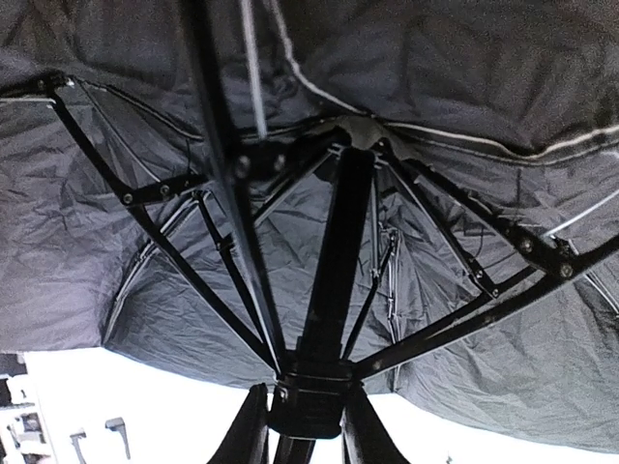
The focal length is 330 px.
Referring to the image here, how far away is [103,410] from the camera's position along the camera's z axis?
627 millimetres

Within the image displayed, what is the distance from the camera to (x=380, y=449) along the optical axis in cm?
5.9

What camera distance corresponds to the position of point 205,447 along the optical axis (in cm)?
66.0

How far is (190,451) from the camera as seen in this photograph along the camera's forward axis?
648 millimetres
